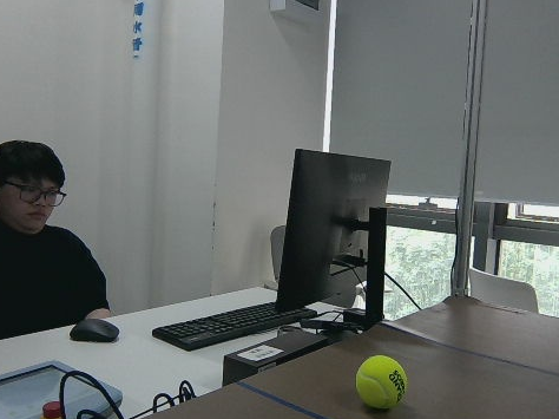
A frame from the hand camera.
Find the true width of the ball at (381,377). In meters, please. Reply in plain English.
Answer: The physical width of the ball at (381,377) comes out to 0.067 meters.
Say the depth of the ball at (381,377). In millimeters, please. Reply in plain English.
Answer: The camera is separated from the ball at (381,377) by 710 millimeters.
